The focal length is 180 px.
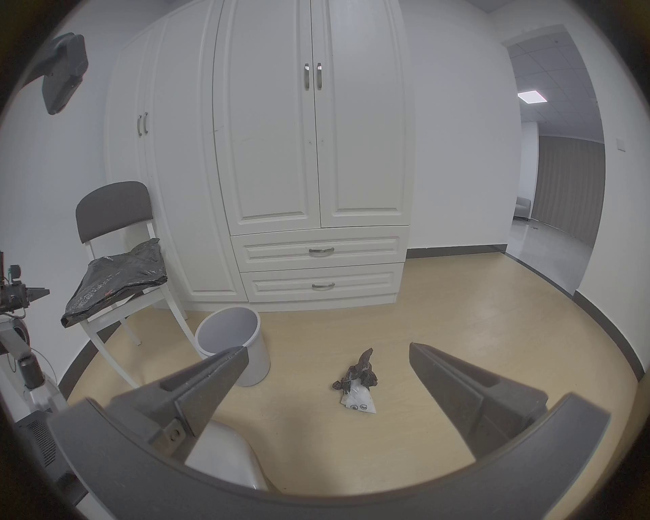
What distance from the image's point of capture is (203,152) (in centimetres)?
53.9

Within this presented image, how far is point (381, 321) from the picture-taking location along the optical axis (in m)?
0.816

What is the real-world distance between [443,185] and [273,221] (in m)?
1.304

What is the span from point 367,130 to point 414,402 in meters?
0.974

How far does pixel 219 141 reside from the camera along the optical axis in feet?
1.735

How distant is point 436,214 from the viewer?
4.140 feet

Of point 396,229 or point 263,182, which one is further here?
point 396,229

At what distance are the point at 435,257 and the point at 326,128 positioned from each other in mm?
1397

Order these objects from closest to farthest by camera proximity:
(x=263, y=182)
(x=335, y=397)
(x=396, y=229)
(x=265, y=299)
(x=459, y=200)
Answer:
(x=335, y=397) → (x=263, y=182) → (x=396, y=229) → (x=265, y=299) → (x=459, y=200)

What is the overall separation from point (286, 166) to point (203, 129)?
384 mm

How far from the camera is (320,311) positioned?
0.909 m

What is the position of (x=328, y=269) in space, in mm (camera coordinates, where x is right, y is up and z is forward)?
(16, -40, 803)

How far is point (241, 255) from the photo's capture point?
0.749 m

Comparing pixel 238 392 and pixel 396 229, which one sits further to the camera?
pixel 396 229

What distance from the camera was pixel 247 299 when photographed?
0.860 meters

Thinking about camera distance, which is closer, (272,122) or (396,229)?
(272,122)

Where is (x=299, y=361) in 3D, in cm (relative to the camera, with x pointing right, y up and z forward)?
(-10.1, -39.9, 64.3)

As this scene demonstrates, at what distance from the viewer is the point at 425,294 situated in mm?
975

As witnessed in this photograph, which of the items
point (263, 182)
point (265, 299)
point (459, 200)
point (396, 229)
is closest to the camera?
point (263, 182)

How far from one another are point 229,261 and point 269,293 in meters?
0.248

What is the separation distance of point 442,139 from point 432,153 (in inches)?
5.83

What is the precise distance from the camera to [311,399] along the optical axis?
0.498m

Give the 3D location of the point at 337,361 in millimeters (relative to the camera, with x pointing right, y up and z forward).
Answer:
(50, -394, 637)
